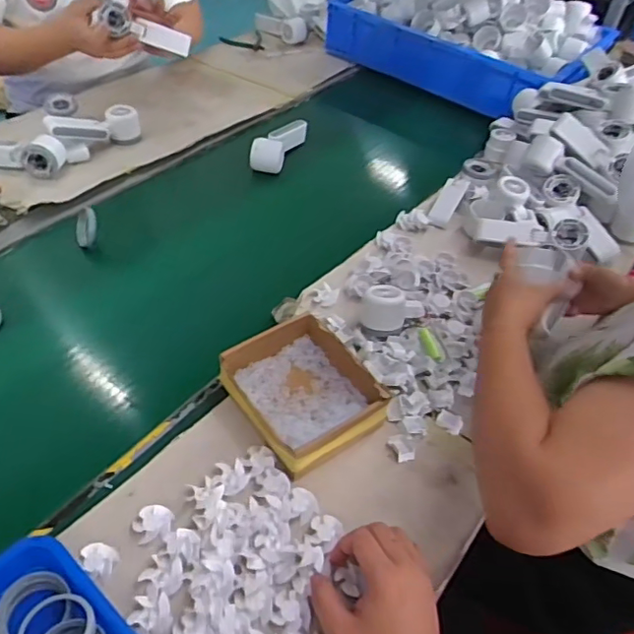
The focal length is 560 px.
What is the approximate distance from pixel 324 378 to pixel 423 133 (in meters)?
0.943

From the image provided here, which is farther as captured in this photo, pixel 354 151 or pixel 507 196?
pixel 354 151

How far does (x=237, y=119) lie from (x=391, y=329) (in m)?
0.669

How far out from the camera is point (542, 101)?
1212mm

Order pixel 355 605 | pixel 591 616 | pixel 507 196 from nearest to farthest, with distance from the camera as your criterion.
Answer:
pixel 355 605
pixel 591 616
pixel 507 196

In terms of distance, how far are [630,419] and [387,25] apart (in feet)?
4.243

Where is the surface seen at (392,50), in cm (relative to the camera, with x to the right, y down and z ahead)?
(19.5, -68.9, 145.4)

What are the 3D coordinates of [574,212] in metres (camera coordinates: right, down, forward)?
(0.460, -0.187, 1.005)

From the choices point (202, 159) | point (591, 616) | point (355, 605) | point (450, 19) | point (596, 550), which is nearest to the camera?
point (355, 605)

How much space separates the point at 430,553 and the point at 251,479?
20.4 cm

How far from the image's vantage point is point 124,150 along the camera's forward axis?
109.5cm

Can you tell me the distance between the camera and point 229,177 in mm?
1135

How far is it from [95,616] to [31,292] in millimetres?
490

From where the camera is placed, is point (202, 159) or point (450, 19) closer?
point (202, 159)

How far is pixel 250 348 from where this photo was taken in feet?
2.291

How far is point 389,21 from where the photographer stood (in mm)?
1471

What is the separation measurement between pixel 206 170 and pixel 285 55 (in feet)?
2.029

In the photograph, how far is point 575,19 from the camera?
1.520 meters

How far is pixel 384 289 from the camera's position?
77.4 centimetres

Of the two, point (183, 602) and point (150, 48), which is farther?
point (150, 48)

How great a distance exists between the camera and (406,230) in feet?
3.257

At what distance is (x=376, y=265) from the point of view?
87.3 cm

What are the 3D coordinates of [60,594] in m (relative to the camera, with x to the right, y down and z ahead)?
(-0.228, 0.246, 0.499)
